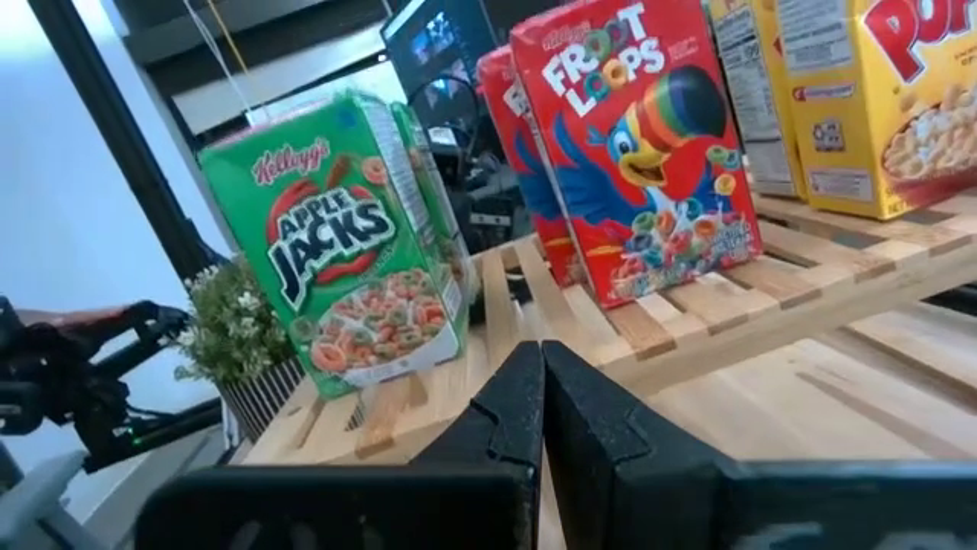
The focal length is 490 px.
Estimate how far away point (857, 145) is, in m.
0.198
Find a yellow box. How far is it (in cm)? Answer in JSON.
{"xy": [880, 54], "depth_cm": 18.3}
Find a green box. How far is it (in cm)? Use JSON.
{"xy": [310, 176], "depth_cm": 20.5}
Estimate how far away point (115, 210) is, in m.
2.373
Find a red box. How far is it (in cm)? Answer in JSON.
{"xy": [615, 58], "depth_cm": 19.3}
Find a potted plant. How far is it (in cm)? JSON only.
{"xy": [232, 341], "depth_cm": 50.4}
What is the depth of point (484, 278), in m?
0.340
